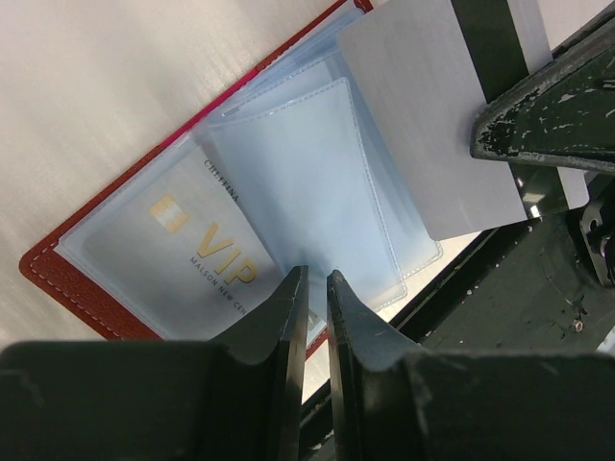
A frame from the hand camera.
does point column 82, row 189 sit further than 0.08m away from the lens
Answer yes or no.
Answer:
yes
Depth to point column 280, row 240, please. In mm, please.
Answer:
From the viewpoint of this photo, point column 280, row 240 is 144mm away.
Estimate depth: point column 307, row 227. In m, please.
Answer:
The estimated depth of point column 307, row 227 from the camera is 0.14m.
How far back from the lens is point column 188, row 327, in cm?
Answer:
Point column 188, row 327 lies at roughly 14cm from the camera.
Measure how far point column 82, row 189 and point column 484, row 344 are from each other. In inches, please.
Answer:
The distance separating point column 82, row 189 and point column 484, row 344 is roughly 8in.
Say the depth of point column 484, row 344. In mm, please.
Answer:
The depth of point column 484, row 344 is 209mm.
